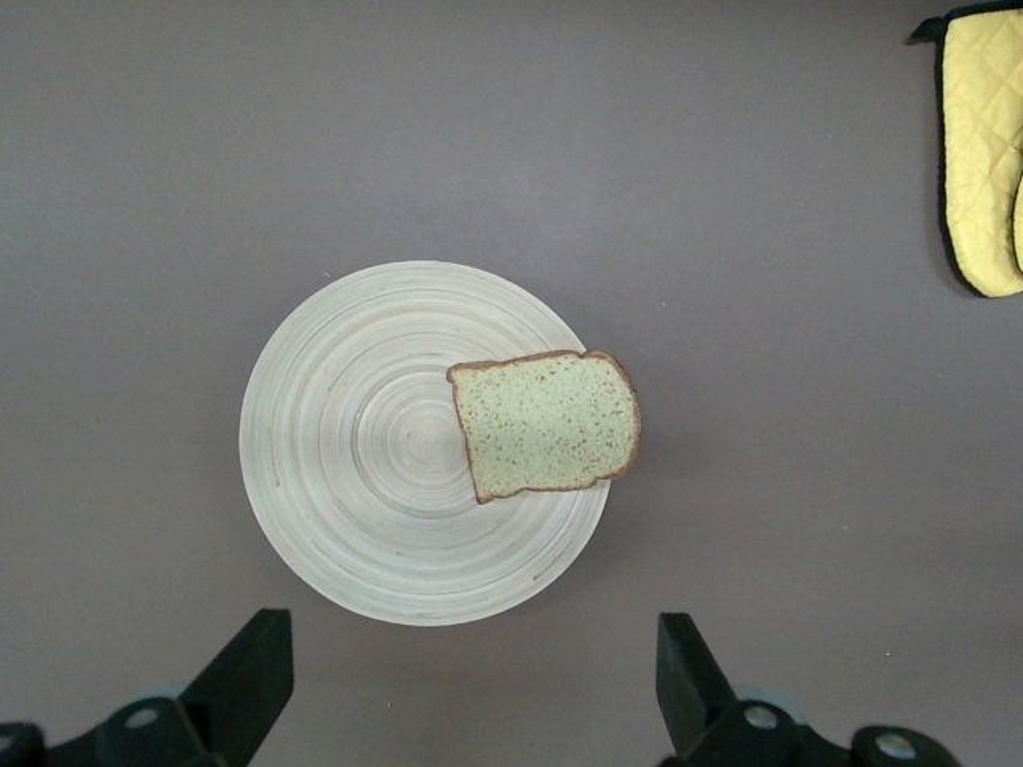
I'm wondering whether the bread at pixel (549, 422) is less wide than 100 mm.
No
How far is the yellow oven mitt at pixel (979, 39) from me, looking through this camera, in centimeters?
~48.3 cm
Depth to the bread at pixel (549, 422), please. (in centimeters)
~48.1 cm
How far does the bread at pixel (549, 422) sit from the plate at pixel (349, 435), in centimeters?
~16.9 cm
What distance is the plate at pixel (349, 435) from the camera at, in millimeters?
~518 mm
